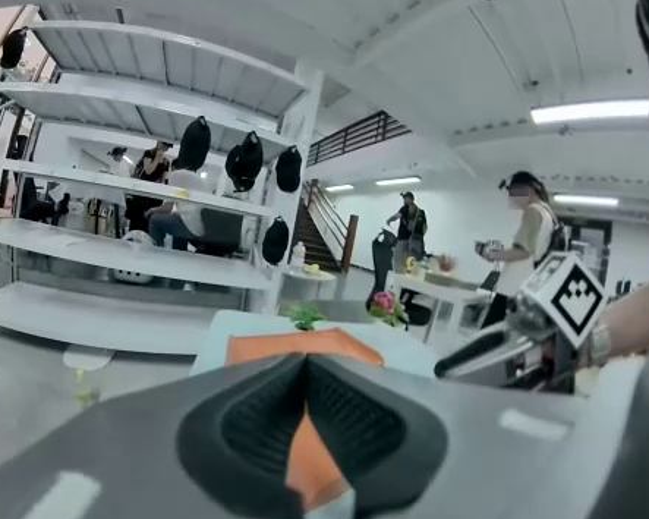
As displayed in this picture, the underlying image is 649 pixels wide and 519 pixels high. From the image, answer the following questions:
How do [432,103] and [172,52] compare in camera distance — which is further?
[432,103]

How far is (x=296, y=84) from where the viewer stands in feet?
3.683

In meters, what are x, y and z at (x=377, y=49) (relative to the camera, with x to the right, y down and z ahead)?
(0.527, -1.855, 1.480)

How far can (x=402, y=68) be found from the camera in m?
1.861

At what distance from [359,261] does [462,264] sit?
252.5cm

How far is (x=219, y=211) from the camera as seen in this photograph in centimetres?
163.9

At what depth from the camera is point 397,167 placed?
4649 mm

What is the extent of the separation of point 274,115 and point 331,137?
476.3 centimetres

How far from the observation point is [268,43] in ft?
4.616

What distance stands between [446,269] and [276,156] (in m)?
1.761

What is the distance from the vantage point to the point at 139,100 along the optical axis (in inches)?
27.21

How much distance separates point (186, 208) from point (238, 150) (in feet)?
3.056

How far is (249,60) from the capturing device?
3.034 feet

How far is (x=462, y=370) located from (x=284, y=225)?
41.77 inches

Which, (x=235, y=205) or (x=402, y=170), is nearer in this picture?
(x=235, y=205)

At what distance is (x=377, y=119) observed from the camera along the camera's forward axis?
4.403m

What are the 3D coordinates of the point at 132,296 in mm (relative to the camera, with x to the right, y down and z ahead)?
(-1463, 319, 1339)

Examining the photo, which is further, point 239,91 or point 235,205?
point 239,91

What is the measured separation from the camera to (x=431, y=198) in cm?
439.5

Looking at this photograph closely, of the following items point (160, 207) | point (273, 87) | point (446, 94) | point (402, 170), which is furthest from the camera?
point (402, 170)

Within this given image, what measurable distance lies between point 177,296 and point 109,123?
140.2 centimetres

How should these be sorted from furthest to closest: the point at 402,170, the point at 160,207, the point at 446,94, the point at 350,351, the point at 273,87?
the point at 402,170 > the point at 446,94 > the point at 160,207 > the point at 273,87 > the point at 350,351

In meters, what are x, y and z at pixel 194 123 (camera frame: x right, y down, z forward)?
(-0.598, -0.631, 0.812)
